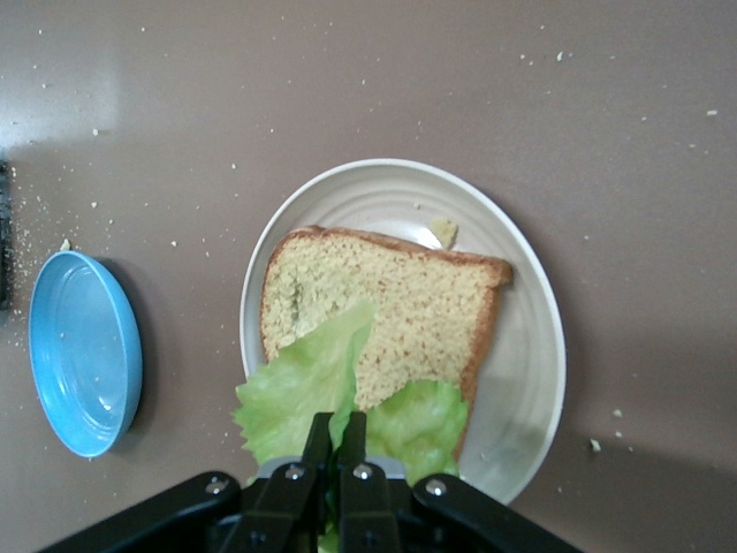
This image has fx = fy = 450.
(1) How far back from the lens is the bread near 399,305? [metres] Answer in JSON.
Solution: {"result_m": 0.232}
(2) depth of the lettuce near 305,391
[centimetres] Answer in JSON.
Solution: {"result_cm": 17.0}
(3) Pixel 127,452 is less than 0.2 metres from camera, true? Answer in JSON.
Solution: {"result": false}
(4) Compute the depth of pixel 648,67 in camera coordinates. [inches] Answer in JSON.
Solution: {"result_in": 7.4}
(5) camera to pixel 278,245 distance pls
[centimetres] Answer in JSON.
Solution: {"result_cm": 27.2}
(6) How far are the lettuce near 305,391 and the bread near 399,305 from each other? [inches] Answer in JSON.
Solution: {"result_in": 3.1}
